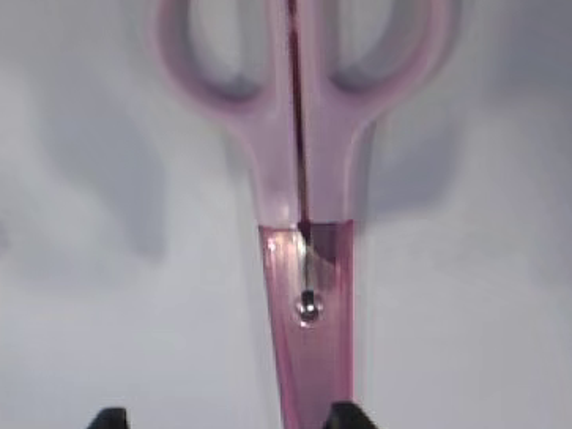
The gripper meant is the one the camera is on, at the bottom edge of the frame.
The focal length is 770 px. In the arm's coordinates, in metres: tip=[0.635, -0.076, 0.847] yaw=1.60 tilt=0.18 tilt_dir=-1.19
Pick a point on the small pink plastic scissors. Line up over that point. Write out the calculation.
Small pink plastic scissors: at (301, 201)
Where the gripper would land: (253, 281)
Gap right in the image ~ 0.009 m
Gap up in the image ~ 0.020 m
Image right, in the arm's axes = (cos(yaw), sin(yaw)) = (cos(1.60), sin(1.60)) = (-0.029, 1.000)
Image up, in the arm's axes = (-sin(yaw), cos(yaw)) = (-1.000, -0.029)
Move = gap right * image right + gap up * image up = 0.009 * (-0.029, 1.000) + 0.020 * (-1.000, -0.029) = (-0.020, 0.008) m
Goal = tip + move = (0.635, -0.076) + (-0.020, 0.008) = (0.615, -0.068) m
Distance to move = sqrt((-0.020)**2 + 0.008**2) = 0.022 m
Lined up to begin with (within 0.02 m)? 0.022 >= 0.02, so no
